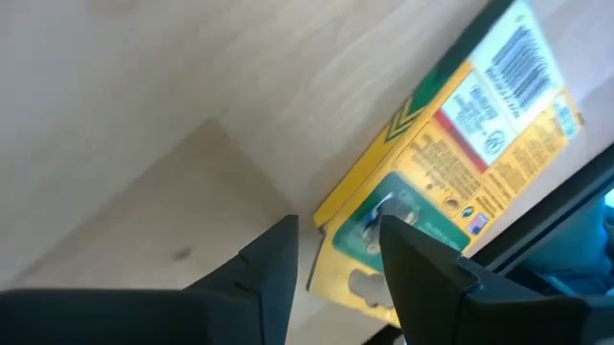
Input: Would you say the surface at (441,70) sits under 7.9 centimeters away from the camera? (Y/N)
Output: N
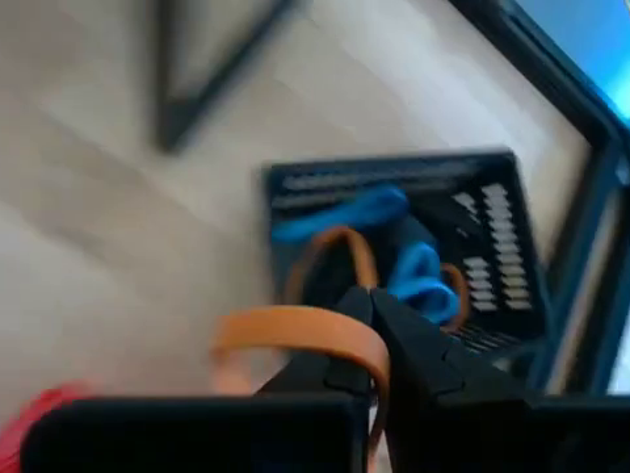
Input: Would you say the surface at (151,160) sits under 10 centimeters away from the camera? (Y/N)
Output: N
